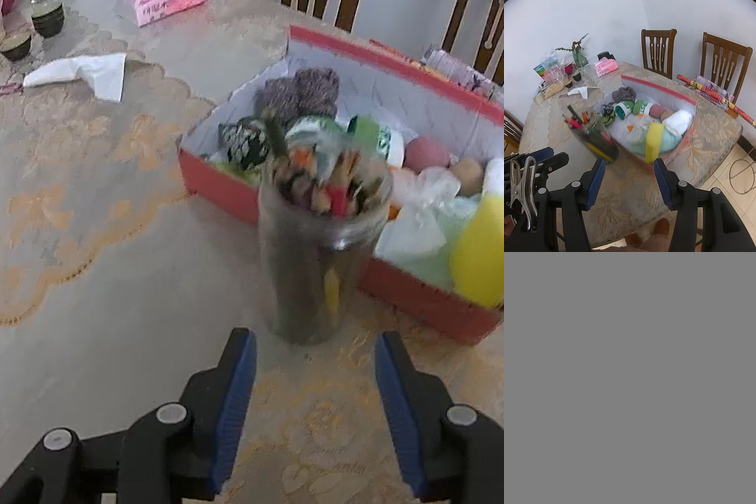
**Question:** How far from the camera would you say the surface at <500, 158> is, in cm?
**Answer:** About 28.5 cm.

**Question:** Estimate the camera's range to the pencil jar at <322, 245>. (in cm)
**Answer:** About 16.0 cm.

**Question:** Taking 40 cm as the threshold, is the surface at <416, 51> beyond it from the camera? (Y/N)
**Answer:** Y.

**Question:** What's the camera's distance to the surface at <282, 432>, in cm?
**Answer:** About 22.6 cm.

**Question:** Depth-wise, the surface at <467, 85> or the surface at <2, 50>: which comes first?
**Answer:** The surface at <2, 50>.

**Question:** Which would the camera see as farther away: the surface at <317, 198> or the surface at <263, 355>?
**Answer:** The surface at <263, 355>.

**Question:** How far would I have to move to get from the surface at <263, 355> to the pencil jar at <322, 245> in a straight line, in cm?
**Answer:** About 12.1 cm.

